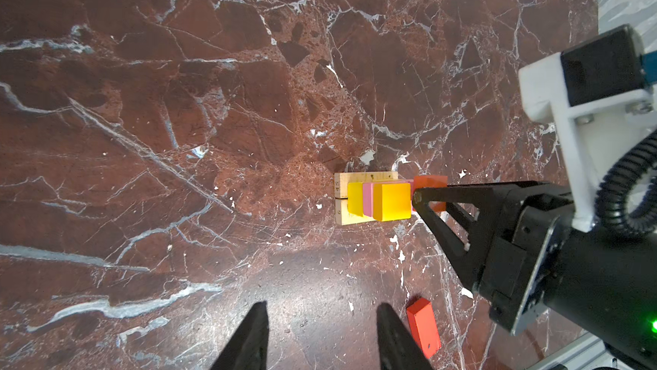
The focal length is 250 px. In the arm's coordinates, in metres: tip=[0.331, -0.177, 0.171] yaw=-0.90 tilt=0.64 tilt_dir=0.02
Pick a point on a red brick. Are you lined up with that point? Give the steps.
Red brick: at (423, 324)
Where the gripper would land if lowered straight down: (252, 236)
Gap right in the image: about 0.201 m
Gap up in the image: about -0.115 m
Image right, in the arm's axes = (cos(yaw), sin(yaw)) = (cos(-0.90), sin(-0.90)) = (0.622, -0.783)
Image up, in the arm's axes = (-sin(yaw), cos(yaw)) = (0.783, 0.622)
Move = gap right * image right + gap up * image up = 0.201 * (0.622, -0.783) + (-0.115) * (0.783, 0.622) = (0.035, -0.229) m
Goal = tip + move = (0.331, -0.177) + (0.035, -0.229) = (0.366, -0.406) m
Distance to move = sqrt(0.035^2 + (-0.229)^2) = 0.232 m
Lined up (within 0.02 m)? 0.232 >= 0.02, so no
